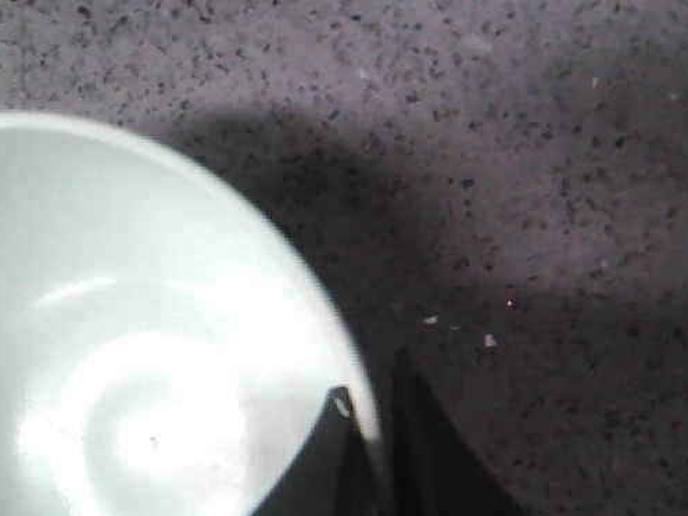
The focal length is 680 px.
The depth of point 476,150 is 16 cm.
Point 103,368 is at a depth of 16 cm.
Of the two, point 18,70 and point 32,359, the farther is point 18,70.
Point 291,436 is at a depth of 15 cm.
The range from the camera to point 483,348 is 15 cm.
